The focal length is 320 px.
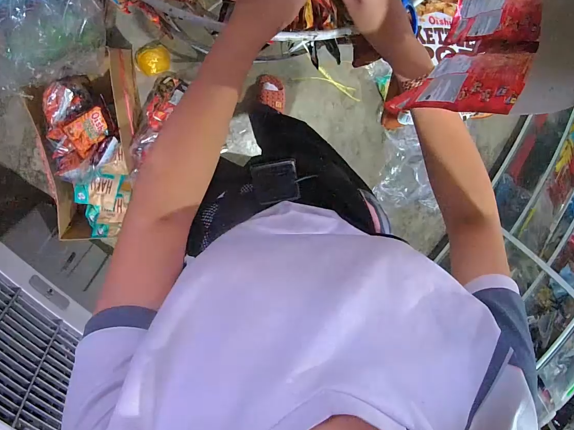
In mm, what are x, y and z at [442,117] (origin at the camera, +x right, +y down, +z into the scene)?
(180, -104, 314)

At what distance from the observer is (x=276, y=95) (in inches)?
47.78

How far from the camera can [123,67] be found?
0.941 meters

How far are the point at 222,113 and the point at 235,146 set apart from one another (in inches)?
39.90

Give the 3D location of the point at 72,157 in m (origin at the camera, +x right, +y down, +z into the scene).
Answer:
(-0.760, -0.198, 0.932)

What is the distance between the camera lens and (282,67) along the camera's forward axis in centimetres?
119.2

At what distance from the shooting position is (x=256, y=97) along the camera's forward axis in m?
1.221

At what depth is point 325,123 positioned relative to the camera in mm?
1284

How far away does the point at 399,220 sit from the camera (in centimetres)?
173.0

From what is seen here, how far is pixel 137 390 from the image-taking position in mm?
153

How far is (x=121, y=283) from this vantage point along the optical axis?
0.810 feet

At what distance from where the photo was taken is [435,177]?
35.5cm

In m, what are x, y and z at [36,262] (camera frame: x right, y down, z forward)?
(-0.928, 0.206, 0.907)

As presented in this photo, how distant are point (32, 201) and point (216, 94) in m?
1.476
